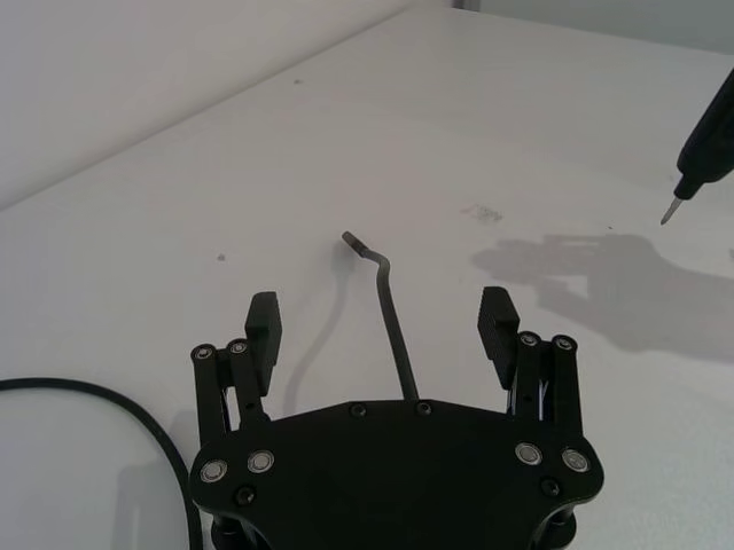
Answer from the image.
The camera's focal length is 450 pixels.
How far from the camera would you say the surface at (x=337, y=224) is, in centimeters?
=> Maybe 34.0 cm.
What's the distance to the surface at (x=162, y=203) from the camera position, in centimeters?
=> The surface at (x=162, y=203) sits about 37.4 cm away.
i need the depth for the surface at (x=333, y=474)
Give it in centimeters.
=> Roughly 9.9 cm from the viewpoint.
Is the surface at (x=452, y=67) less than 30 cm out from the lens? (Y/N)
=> N
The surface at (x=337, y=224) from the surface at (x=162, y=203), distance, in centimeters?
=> Around 15.4 cm.
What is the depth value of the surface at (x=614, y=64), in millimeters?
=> Somewhere near 518 mm.
